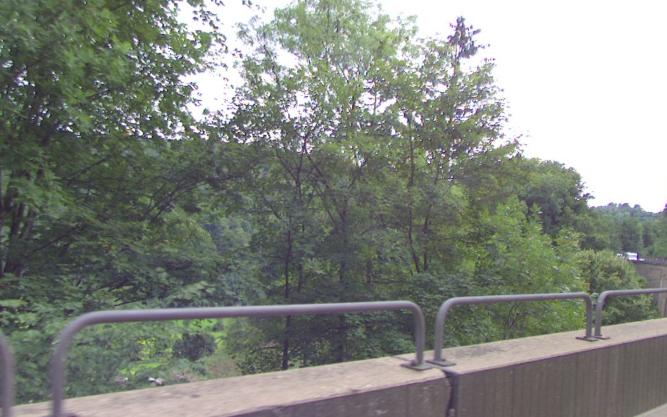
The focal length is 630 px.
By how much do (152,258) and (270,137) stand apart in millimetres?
5696

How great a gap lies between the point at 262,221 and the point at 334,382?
598cm

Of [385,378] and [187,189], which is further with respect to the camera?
[385,378]

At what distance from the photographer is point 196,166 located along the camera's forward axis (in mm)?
14197

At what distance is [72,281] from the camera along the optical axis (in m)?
12.0

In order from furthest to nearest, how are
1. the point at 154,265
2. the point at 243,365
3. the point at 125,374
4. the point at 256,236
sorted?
the point at 243,365
the point at 256,236
the point at 154,265
the point at 125,374

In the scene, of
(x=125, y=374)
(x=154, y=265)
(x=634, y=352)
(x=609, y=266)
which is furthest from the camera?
(x=609, y=266)

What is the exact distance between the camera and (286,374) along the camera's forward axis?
19400mm

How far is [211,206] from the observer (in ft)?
62.3

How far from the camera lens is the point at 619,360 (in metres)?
5.65

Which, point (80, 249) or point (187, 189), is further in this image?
point (187, 189)

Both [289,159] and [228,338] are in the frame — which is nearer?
[289,159]

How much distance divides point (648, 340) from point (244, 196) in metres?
11.3

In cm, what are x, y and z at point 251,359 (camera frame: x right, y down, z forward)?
(-280, 493, 2087)

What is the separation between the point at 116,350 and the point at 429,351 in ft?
39.3

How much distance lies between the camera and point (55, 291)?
10.6 metres

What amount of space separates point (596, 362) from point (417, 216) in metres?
14.5

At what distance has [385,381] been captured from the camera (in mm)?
18956

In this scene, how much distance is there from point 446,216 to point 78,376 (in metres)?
10.1

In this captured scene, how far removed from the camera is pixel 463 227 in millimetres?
18598

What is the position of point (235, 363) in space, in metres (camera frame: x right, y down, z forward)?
(-3.31, 5.04, 20.80)

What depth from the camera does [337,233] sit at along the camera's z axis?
18922 millimetres

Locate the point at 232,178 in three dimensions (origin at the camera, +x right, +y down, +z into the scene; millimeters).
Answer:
(-2595, -752, 16039)
